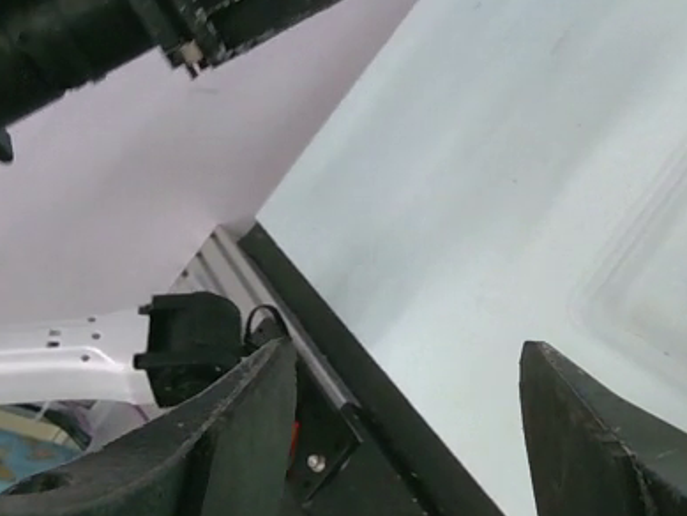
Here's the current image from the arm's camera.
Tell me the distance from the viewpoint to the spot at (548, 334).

46.9 cm

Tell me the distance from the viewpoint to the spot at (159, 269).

86.7 cm

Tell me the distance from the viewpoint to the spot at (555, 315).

47.1 cm

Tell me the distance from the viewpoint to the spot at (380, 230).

65.5 cm

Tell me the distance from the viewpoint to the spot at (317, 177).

77.2 cm

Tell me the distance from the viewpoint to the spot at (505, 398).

47.1 cm

